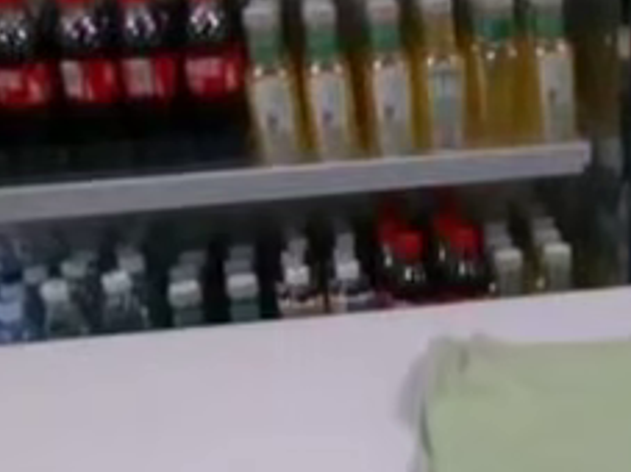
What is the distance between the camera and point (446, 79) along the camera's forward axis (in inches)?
47.72

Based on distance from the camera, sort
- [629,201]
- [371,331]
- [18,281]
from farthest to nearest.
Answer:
1. [18,281]
2. [629,201]
3. [371,331]

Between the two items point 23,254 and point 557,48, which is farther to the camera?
point 23,254

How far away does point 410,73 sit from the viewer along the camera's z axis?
123.0 centimetres

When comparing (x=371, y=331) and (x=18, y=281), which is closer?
(x=371, y=331)

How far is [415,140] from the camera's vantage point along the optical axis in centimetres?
124.9

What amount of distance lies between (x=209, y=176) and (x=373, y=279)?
26.9 centimetres

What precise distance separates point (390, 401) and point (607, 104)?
831 mm

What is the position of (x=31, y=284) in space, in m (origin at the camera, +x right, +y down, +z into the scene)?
(-0.365, 0.069, 1.344)

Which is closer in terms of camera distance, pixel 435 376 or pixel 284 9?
pixel 435 376

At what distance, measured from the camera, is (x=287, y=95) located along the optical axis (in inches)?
47.96

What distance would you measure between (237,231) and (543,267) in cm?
48.5

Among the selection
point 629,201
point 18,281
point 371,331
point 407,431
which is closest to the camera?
point 407,431

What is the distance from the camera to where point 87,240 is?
1460 millimetres

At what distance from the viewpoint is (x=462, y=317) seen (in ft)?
1.69

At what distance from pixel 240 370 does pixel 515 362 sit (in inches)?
5.51

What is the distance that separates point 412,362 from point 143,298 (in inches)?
34.55

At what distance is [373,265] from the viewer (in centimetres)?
133.9

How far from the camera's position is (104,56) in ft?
3.96

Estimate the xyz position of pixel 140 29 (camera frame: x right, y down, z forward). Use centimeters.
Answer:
(-19.9, -24.5, 120.4)

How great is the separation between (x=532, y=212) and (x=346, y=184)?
366 millimetres

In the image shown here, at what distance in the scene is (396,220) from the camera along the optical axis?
52.95 inches

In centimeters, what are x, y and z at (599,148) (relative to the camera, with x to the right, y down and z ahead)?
(37.7, -12.1, 119.2)
